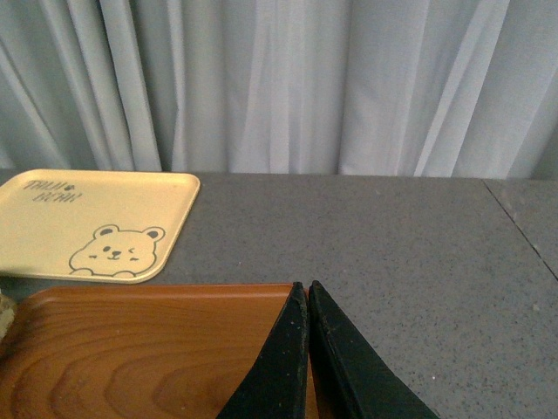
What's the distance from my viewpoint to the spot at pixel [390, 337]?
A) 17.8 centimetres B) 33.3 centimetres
B
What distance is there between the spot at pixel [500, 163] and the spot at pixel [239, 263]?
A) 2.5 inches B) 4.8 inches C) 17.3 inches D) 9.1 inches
C
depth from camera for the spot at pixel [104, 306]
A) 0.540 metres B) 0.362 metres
B
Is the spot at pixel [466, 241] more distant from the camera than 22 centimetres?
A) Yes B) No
A
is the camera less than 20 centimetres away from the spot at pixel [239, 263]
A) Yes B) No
B
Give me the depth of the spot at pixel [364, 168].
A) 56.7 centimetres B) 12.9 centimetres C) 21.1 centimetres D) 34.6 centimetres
A
